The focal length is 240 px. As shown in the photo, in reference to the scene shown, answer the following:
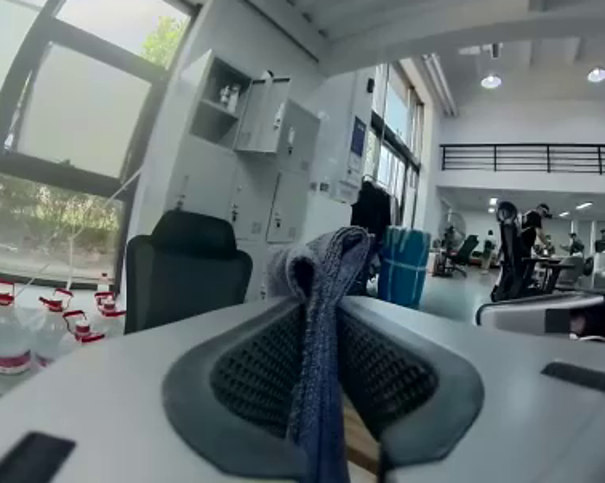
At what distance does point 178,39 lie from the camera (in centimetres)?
137.8

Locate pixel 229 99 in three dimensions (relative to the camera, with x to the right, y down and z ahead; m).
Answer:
(-0.433, -0.789, 1.206)

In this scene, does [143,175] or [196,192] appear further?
[143,175]

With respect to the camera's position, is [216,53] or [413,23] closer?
[216,53]

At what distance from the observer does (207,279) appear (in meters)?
1.077

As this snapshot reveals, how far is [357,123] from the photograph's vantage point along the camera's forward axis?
9.549 feet

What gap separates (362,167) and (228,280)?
265.2 cm

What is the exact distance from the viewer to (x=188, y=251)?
1040 mm

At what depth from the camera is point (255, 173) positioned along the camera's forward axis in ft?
4.386

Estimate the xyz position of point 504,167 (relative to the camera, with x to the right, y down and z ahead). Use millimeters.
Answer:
(6037, -1899, 5666)

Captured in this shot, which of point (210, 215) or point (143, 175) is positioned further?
point (143, 175)

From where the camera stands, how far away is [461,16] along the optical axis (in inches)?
44.25

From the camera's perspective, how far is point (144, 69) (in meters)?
1.271

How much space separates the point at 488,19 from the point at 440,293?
378.8cm

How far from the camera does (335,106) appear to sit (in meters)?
2.497

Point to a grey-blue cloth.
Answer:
(322, 381)

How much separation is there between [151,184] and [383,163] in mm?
4121

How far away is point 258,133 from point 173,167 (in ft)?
1.470
